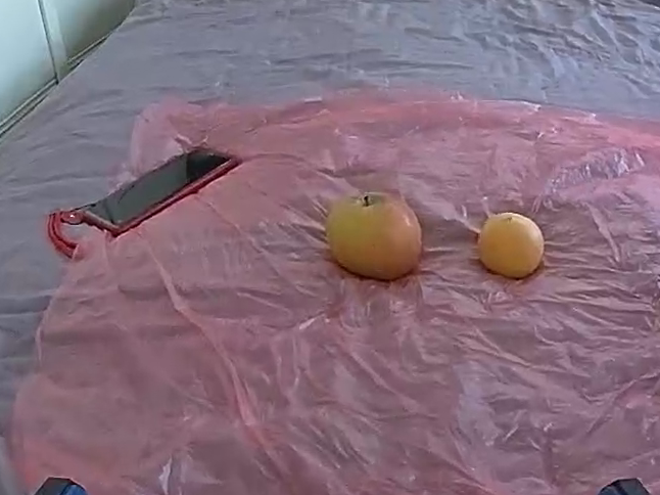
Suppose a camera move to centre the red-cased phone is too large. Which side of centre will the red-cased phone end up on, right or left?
Right.
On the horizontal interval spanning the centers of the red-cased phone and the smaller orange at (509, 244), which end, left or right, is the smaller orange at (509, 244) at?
Right.
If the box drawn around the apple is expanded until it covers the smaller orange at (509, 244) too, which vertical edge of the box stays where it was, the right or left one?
Left.
